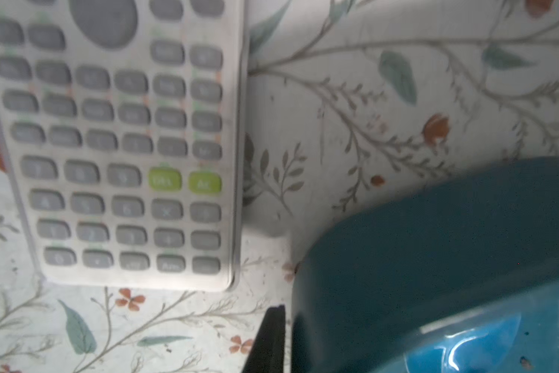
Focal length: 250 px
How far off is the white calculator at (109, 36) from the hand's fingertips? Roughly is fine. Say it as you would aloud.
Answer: Eleven centimetres.
